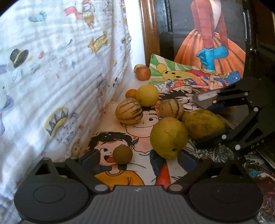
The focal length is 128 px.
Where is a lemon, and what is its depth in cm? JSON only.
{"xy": [147, 95], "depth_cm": 29.2}
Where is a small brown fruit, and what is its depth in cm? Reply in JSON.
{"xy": [122, 154], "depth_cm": 16.7}
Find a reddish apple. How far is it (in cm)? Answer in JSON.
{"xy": [142, 73], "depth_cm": 49.0}
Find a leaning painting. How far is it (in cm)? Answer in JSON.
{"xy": [206, 43], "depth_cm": 65.5}
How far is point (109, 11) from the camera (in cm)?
18.5
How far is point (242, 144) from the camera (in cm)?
11.2
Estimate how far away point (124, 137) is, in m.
0.226
